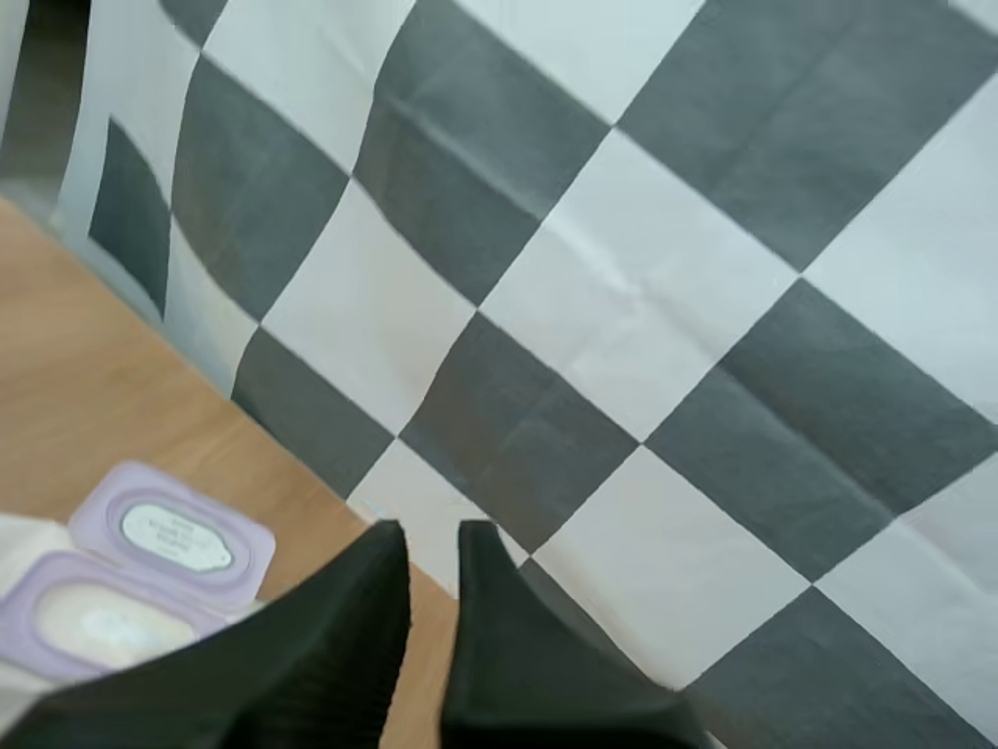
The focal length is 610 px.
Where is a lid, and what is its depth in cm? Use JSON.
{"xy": [195, 546], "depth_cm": 33.7}
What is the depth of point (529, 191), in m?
0.376
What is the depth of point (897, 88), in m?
0.270
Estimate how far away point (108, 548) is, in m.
0.315
